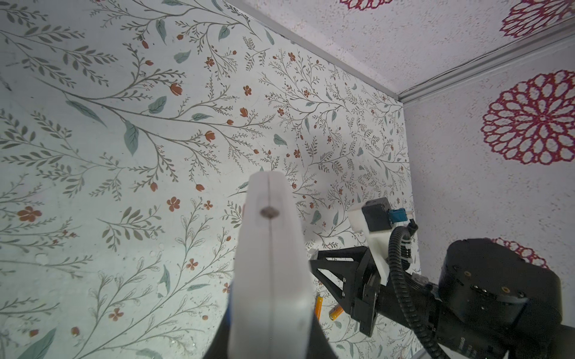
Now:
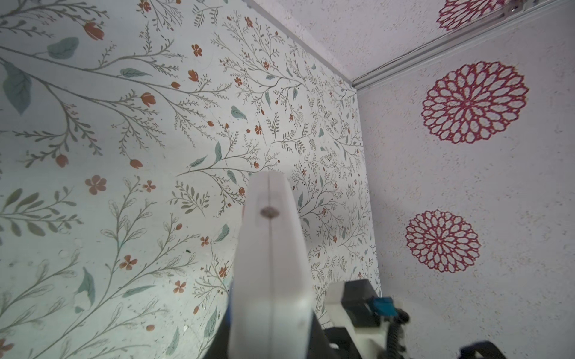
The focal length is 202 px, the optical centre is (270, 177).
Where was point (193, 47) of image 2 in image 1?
[244, 88]
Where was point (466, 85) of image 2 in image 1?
[541, 98]
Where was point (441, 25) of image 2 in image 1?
[506, 33]
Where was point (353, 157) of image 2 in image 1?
[396, 174]
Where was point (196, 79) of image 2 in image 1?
[246, 115]
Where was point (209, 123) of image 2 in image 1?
[255, 151]
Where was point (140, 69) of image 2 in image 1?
[205, 113]
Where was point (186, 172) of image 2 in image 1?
[235, 193]
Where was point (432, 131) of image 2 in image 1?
[495, 149]
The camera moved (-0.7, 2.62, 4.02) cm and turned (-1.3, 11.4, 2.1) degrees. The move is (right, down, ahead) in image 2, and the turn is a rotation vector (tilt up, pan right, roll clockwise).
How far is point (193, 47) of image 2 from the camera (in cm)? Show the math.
Same point in image 1: (244, 88)
Lens distortion: small, but non-square pixels can throw off triangulation
Depth by eye: about 29.0 cm
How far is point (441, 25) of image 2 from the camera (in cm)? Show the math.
Same point in image 1: (506, 33)
Lens distortion: small, but non-square pixels can throw off triangulation
Depth by eye: about 54.5 cm
